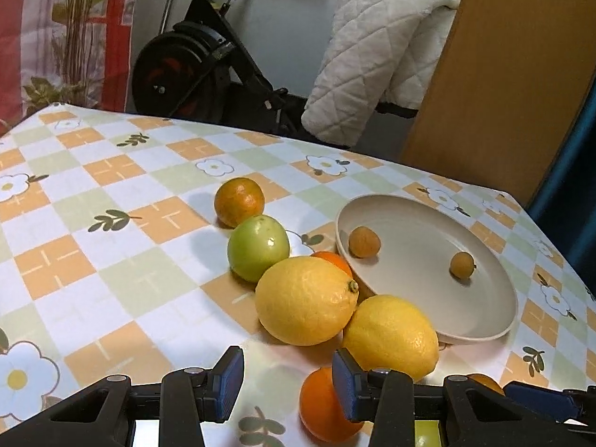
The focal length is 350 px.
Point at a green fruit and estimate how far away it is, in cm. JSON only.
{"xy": [259, 243], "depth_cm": 24.3}
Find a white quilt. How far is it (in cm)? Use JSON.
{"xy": [392, 26], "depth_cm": 64.3}
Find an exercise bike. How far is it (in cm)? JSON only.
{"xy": [180, 75], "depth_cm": 109.1}
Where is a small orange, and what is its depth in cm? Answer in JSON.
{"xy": [321, 413], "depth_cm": 17.3}
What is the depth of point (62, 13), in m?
0.571
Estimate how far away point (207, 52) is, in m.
1.002
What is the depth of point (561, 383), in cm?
25.9
